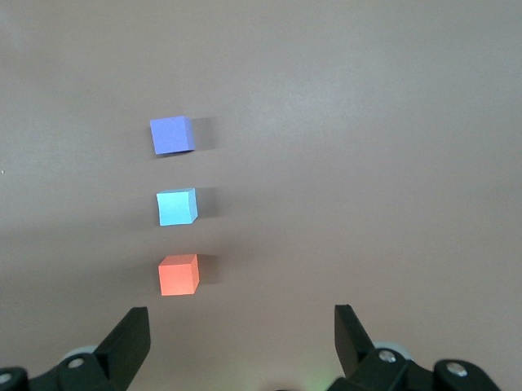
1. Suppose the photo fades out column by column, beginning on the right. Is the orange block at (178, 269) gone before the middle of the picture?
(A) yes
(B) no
B
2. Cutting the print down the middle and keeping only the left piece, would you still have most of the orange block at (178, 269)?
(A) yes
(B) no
A
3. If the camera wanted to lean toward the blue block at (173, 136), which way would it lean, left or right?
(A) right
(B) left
B
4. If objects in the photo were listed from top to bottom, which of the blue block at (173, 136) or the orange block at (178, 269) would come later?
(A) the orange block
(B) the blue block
A
